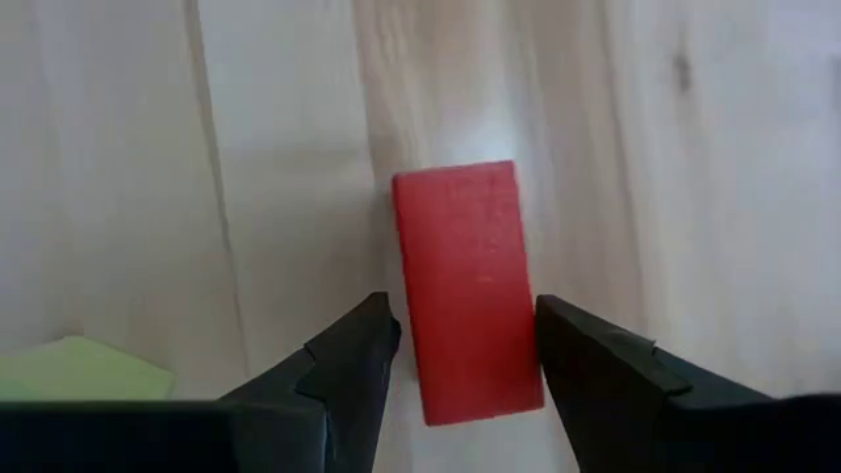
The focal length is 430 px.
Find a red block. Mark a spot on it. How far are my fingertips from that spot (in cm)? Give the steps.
Where the fingertips would meet: at (467, 312), depth ~ 10.9 cm
Red block: at (456, 202), depth ~ 9.9 cm
Forward = object depth - fingertip depth = 9.9 - 10.9 = -1.0 cm
Right of the fingertips ~ -0.3 cm
Down from the fingertips ~ -2.7 cm
Distance = sqrt(forward**2 + right**2 + down**2) = sqrt((-1.0)**2 + (-0.3)**2 + (-2.7)**2) = 2.9 cm
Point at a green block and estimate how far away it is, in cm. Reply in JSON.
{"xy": [68, 369], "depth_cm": 10.8}
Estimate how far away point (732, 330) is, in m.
0.14
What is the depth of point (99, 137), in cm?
12.1
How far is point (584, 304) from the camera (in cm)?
13.3
